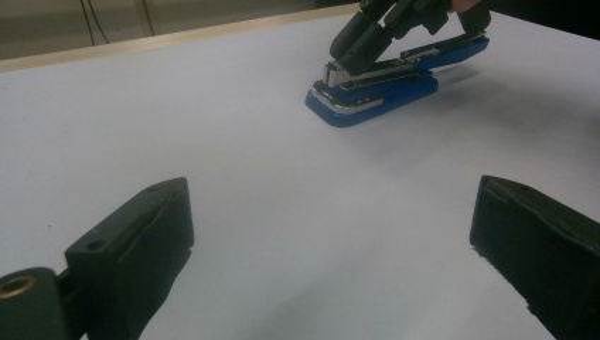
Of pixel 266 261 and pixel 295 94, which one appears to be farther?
pixel 295 94

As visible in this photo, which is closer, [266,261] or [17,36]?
[266,261]

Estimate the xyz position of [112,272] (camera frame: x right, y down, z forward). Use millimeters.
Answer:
(-36, 20, 58)

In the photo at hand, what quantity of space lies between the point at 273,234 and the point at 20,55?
4.534 ft

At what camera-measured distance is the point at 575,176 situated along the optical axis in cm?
22.9

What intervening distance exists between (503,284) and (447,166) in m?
0.09

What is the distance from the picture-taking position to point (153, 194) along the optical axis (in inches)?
3.12

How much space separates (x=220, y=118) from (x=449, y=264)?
0.20 meters

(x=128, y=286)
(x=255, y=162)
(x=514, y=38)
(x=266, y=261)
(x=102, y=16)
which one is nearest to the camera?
(x=128, y=286)

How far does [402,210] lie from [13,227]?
0.757 ft

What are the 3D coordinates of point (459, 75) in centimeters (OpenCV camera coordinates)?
(17.7, -10.5, 34.0)

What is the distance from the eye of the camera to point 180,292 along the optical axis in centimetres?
15.2

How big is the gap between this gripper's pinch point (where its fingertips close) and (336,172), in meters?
0.11

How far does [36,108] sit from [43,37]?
1.15m

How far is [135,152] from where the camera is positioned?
22.5cm

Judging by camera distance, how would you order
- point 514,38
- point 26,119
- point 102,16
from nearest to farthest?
point 26,119 → point 514,38 → point 102,16

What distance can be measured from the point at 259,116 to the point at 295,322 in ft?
0.56

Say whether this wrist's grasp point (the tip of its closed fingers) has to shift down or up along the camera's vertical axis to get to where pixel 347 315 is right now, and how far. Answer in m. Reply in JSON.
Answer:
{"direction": "down", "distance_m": 0.063}

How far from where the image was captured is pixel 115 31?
1223 millimetres

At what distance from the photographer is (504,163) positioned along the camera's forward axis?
0.23 meters

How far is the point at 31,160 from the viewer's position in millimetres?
214

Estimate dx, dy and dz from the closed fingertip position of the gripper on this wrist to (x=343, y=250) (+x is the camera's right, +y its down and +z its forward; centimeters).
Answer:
(1.5, 3.8, 6.1)

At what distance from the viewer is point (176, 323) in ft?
0.46

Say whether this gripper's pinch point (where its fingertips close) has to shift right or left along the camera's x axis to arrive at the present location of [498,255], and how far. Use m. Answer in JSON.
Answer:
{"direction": "right", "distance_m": 0.044}

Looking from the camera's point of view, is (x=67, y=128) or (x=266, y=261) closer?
(x=266, y=261)

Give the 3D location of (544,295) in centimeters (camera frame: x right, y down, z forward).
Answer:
(5.5, 2.8, 6.9)

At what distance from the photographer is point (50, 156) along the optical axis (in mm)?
218
